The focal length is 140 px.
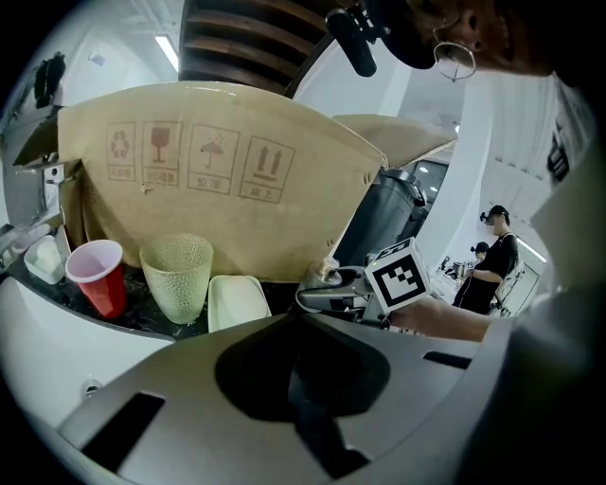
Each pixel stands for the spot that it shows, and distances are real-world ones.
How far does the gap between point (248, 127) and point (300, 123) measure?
5.4 cm

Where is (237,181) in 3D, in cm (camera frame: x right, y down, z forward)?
(-7.4, -6.9, 14.7)

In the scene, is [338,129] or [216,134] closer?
[216,134]

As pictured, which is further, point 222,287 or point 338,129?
point 222,287

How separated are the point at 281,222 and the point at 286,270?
0.365 feet

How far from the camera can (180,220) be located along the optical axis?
150 mm

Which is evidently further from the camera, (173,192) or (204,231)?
(204,231)

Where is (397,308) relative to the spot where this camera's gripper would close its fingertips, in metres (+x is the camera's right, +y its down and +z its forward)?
(0.112, 0.031, 0.043)

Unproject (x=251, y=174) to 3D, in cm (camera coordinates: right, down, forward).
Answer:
(-5.7, -7.6, 14.7)

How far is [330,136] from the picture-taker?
5.56 inches

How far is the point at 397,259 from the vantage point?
15.1cm

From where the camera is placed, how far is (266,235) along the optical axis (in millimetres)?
206

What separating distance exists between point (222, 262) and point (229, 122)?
0.634ft

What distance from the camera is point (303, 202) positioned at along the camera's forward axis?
0.188m

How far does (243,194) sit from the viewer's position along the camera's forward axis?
158mm

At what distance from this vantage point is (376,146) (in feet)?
0.829

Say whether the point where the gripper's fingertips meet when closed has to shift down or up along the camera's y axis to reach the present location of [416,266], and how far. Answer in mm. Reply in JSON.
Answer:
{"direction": "up", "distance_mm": 25}

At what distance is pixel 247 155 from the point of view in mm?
133

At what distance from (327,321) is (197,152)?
198 millimetres

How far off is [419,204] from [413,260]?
969mm

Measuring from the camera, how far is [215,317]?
15.9 cm

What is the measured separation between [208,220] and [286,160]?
12.2cm

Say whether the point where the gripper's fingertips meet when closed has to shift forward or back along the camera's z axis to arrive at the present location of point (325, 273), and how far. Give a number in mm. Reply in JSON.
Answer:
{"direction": "forward", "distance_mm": 118}

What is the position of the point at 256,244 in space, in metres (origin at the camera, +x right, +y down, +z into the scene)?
(-0.070, 0.004, 0.211)

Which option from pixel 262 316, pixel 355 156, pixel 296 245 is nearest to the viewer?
pixel 355 156

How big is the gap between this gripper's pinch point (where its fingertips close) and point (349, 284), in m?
0.117

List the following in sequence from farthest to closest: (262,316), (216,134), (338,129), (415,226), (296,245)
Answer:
1. (415,226)
2. (296,245)
3. (262,316)
4. (338,129)
5. (216,134)
